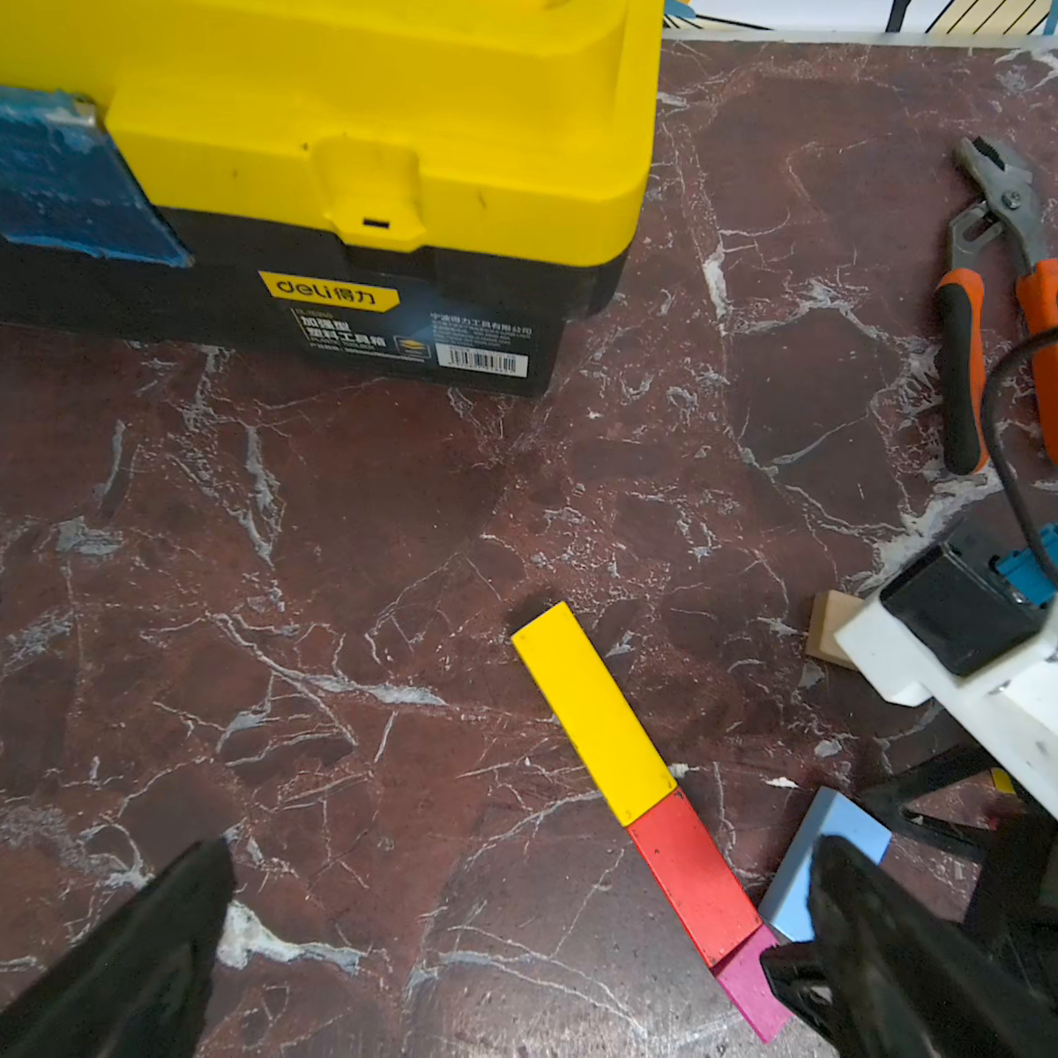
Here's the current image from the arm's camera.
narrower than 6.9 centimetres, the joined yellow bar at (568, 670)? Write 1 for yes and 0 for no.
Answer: 1
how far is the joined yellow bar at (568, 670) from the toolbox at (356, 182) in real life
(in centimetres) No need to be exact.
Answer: Close to 19 centimetres.
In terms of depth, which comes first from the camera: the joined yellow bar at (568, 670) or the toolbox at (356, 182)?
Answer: The toolbox is closest.
